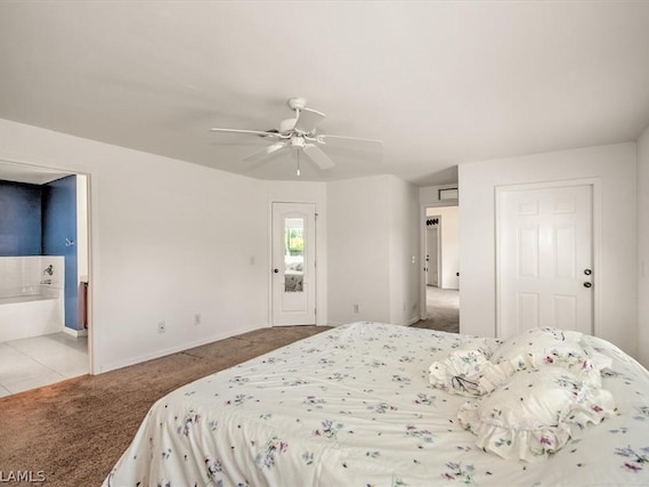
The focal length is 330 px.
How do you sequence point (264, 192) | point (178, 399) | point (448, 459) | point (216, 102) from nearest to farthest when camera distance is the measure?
point (448, 459), point (178, 399), point (216, 102), point (264, 192)

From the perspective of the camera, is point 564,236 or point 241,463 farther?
point 564,236

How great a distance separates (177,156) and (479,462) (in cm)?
418

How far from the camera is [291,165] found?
175 inches

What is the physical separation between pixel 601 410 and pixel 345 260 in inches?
169

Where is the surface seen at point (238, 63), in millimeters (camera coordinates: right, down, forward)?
(-508, -1073, 1975)

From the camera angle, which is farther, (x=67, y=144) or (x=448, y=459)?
(x=67, y=144)

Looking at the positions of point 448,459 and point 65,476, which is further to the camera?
point 65,476

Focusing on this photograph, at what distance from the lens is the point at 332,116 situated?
2735 millimetres

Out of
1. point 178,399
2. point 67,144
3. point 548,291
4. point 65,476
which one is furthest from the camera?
point 548,291

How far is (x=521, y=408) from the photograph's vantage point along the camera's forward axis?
1.12 meters

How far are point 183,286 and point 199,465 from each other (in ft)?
10.8

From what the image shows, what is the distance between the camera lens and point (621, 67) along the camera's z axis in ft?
6.61

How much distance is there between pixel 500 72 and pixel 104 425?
3642 millimetres

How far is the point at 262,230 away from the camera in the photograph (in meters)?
5.41

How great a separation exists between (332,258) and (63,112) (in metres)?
3.83

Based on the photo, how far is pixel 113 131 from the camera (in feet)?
10.4

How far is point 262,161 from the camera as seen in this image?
4227 mm

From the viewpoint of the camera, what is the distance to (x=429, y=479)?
970mm

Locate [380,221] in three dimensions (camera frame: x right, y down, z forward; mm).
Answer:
(858, -335, 5057)

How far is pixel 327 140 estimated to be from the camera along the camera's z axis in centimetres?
340

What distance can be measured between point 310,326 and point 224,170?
276cm

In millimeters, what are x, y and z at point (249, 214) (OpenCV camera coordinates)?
(-1187, -453, 5242)
